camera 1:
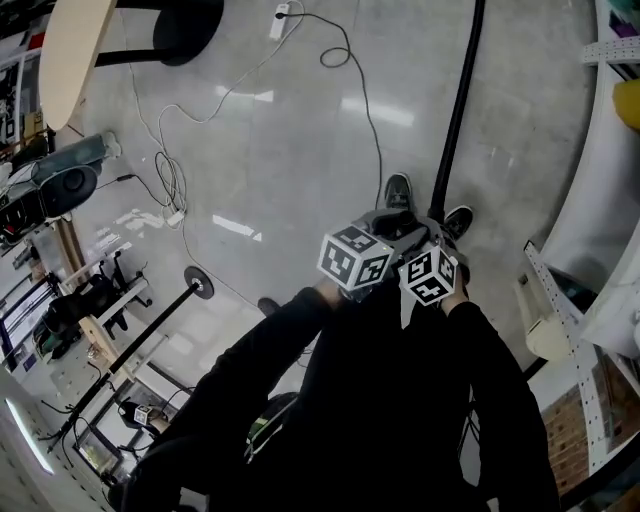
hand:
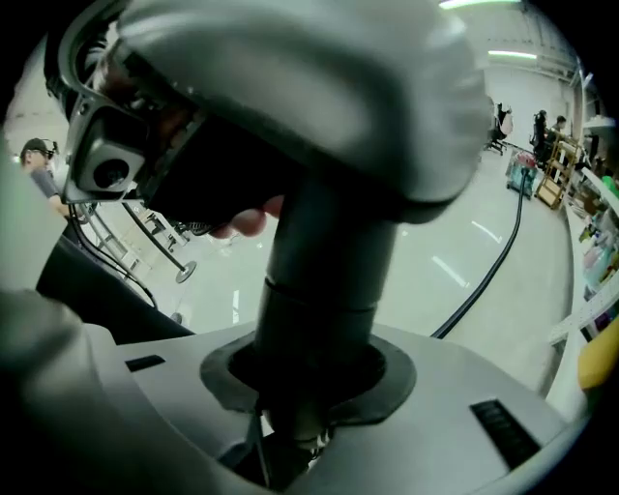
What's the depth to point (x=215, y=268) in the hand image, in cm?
119.3 centimeters

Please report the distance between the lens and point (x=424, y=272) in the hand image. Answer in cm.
61.3 centimeters

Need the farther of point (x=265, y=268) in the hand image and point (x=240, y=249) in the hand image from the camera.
point (x=240, y=249) in the hand image

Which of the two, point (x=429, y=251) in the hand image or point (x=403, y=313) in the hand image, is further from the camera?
point (x=429, y=251) in the hand image

